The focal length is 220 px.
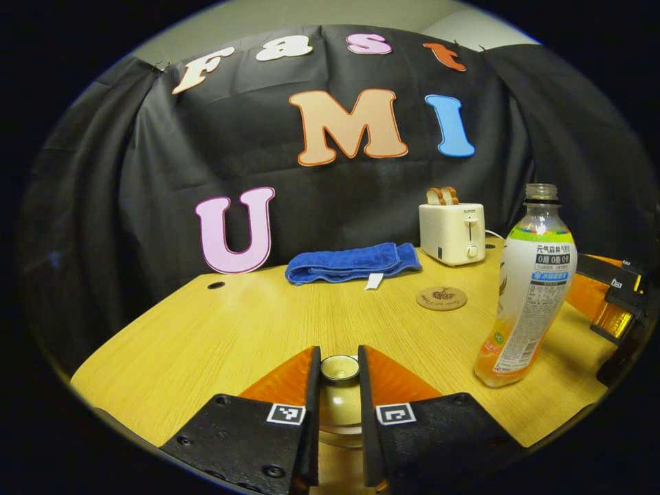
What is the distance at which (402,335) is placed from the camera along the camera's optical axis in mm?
249

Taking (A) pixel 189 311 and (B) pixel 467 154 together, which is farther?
(B) pixel 467 154

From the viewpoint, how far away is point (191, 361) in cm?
21.8

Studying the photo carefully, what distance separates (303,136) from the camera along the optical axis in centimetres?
59.6

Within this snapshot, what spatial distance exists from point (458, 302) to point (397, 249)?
0.976 feet

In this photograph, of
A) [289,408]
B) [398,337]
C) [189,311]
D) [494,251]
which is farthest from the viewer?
[494,251]

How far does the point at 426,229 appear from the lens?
1.815 ft

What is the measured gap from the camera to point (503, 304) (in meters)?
0.104

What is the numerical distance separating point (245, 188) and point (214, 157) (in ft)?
0.595

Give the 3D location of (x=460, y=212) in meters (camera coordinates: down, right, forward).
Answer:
(-0.089, 0.283, 0.417)

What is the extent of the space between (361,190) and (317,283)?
35.2 cm

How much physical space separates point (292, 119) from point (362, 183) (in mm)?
329

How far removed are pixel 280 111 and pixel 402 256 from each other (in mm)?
624

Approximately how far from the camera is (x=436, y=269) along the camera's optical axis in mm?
463

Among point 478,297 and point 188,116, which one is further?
point 188,116

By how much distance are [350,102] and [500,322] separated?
740 millimetres

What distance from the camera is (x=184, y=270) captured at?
675 mm

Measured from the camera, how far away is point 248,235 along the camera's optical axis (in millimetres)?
682

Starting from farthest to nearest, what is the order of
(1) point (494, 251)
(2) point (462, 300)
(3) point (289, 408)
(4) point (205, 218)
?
(4) point (205, 218), (1) point (494, 251), (2) point (462, 300), (3) point (289, 408)

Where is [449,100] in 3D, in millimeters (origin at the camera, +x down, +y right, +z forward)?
(-597, 409, 528)

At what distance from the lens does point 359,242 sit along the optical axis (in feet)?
2.256

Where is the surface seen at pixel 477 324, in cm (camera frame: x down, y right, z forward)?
(11.7, 19.8, 23.2)
